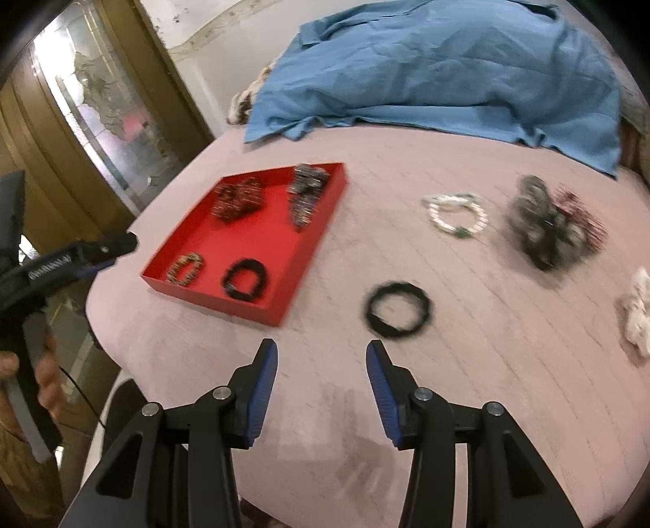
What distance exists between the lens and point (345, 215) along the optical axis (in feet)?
0.97

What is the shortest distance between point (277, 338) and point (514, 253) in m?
0.25

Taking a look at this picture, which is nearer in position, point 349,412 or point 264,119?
point 349,412

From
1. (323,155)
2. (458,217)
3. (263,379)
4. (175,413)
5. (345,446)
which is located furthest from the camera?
(323,155)

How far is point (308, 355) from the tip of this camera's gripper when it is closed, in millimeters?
75

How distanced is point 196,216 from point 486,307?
415 millimetres

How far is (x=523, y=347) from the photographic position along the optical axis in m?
0.14

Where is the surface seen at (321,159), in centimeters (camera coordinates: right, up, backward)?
(0.1, 21.9, -41.6)

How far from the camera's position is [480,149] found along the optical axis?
12.53 inches

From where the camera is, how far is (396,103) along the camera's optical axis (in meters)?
0.43

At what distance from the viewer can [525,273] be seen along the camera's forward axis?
0.591 ft

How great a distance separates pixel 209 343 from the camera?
23.3 cm

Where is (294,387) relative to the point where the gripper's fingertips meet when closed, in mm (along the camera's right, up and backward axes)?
(-22, -49, -55)

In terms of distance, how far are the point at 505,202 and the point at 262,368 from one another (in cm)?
32.2

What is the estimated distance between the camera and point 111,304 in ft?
1.18

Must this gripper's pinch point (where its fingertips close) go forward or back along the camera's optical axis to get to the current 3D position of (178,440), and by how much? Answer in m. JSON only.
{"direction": "back", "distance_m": 0.071}

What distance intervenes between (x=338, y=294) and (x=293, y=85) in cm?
58.9

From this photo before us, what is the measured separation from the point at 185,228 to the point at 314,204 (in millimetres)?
220

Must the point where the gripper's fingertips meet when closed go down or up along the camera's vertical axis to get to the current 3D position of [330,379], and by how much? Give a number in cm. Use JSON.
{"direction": "down", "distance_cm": 4.0}

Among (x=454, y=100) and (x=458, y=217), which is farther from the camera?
(x=454, y=100)

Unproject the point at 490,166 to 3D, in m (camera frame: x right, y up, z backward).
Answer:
(0.258, 0.172, -0.285)

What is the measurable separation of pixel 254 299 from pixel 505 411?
0.743ft

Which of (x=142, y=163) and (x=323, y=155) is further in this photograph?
(x=142, y=163)

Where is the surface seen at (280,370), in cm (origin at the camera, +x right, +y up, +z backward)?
(-3.3, -7.6, -19.6)

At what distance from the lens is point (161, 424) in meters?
0.06

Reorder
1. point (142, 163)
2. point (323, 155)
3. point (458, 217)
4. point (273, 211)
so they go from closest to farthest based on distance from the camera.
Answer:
point (458, 217) < point (273, 211) < point (323, 155) < point (142, 163)

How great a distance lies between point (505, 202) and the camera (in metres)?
0.24
